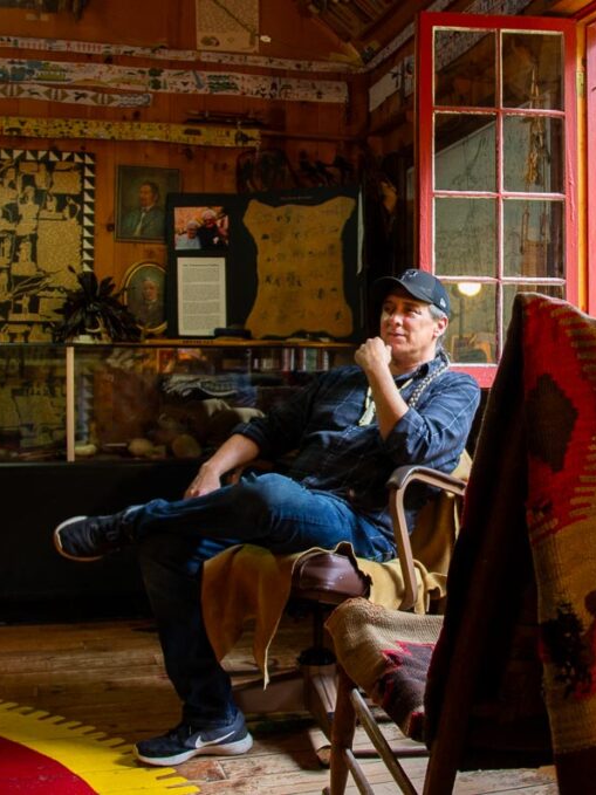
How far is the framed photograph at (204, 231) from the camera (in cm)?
498.0
